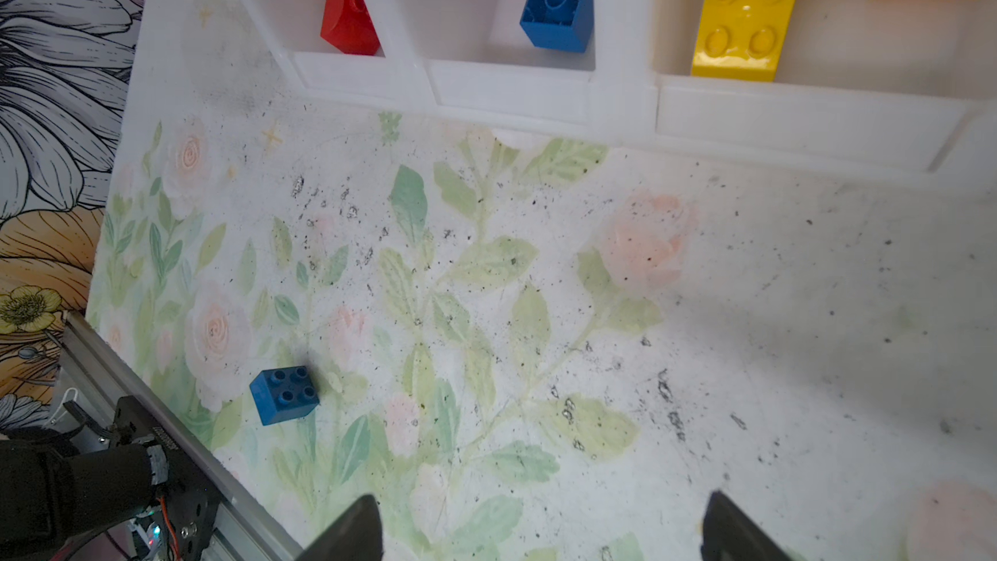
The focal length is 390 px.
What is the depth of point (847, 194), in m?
0.159
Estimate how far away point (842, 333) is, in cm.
15.8
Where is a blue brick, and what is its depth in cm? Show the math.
Position in the image: (285, 395)
Edge pixels: (276, 369), (291, 419)
Apparent span = √((291 − 276)² + (419 − 369)²) = 52 px
True span ≈ 3.6 cm
Distance from the camera = focal length × true span ÷ apparent span = 390 × 3.6 ÷ 52 = 27.0 cm
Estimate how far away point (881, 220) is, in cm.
15.4
